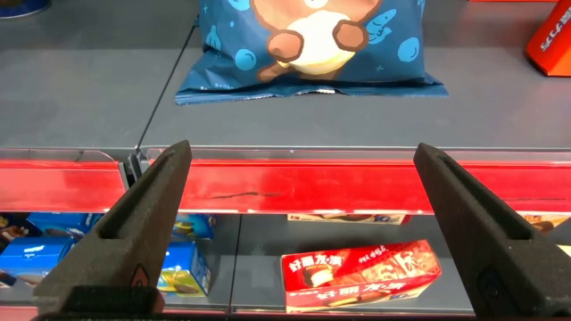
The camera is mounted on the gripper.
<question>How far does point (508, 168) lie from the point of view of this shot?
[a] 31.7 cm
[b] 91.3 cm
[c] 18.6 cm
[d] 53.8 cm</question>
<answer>[c] 18.6 cm</answer>
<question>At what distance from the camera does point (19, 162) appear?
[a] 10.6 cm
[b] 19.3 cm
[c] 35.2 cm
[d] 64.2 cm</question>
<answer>[b] 19.3 cm</answer>
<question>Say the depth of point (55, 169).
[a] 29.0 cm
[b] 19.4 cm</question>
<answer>[b] 19.4 cm</answer>
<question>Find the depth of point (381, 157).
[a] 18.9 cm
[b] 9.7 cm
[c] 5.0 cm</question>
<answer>[a] 18.9 cm</answer>
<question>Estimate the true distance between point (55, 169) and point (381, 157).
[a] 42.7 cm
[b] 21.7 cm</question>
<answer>[b] 21.7 cm</answer>
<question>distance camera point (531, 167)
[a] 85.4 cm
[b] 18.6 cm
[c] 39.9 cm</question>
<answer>[b] 18.6 cm</answer>
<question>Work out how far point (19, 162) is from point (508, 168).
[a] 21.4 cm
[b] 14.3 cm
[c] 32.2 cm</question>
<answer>[c] 32.2 cm</answer>
